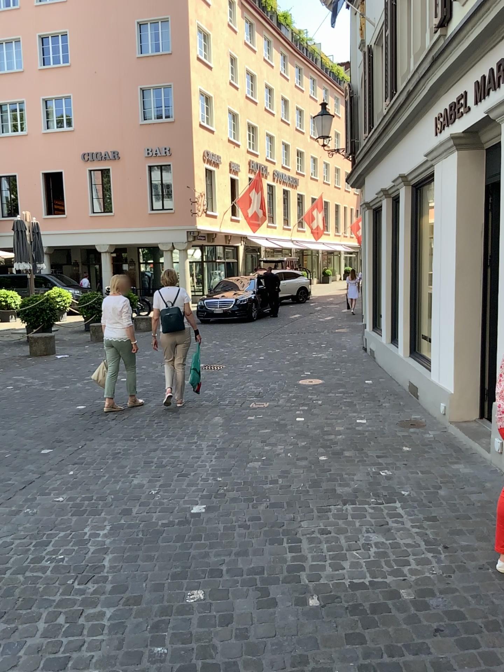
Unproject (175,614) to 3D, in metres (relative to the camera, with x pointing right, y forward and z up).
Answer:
(-0.36, 2.61, -1.30)

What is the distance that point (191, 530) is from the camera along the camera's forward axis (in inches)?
135

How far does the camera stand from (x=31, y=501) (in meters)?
4.00

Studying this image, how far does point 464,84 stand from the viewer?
476 centimetres

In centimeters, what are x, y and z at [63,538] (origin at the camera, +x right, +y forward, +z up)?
(-116, 342, -125)

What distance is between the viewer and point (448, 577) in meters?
2.78

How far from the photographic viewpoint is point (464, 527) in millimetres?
3295

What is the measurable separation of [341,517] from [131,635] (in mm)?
1512

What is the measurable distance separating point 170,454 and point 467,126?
12.1 ft

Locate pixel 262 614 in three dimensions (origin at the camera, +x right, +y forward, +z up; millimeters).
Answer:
(43, 2570, -1285)

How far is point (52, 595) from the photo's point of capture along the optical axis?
2.80m

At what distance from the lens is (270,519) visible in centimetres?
352

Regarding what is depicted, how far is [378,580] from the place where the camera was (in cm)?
279

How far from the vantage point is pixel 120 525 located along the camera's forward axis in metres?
3.56
